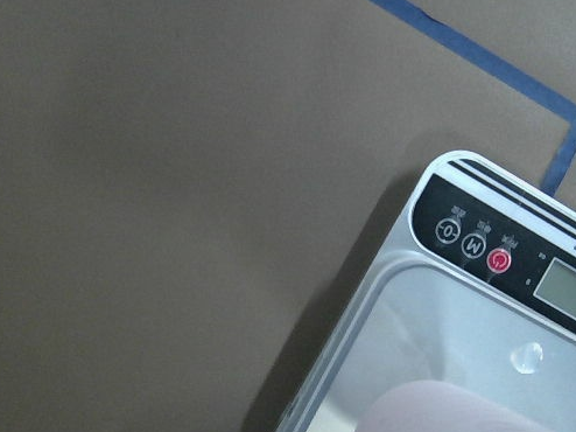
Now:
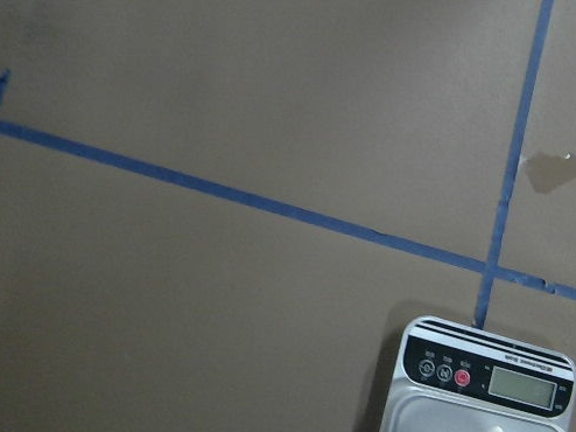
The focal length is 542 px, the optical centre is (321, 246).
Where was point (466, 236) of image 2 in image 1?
[562, 58]
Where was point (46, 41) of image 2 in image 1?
out of view
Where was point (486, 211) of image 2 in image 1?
out of view
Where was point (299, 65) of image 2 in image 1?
out of view
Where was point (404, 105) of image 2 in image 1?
out of view
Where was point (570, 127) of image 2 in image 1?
out of view
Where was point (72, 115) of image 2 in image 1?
out of view
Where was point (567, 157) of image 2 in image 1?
out of view
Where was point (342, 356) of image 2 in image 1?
[324, 185]
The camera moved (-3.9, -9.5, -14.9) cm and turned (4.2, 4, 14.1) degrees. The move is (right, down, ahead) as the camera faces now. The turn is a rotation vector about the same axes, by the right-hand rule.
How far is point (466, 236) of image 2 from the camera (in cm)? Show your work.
In image 1: (562, 58)
Lens distortion: small
With the camera's turn undone = (562, 58) rotated by (-4.2, -4, -14.1) degrees = (468, 60)
Shift in y = 60 - 236 = -176 px
Pixels from centre = 60 - 246 = -186 px
Depth = (focal length · move down - pixels from centre · move ahead) / shift = (542 · (-9.5) - (-186) · (-14.9)) / (-176) = (-5149 - 2771.4) / (-176) = -7920.4 / (-176) = 45.0 cm
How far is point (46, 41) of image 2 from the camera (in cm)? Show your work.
In image 1: out of view, so can't triangulate
Depth ≈ 40.6 cm
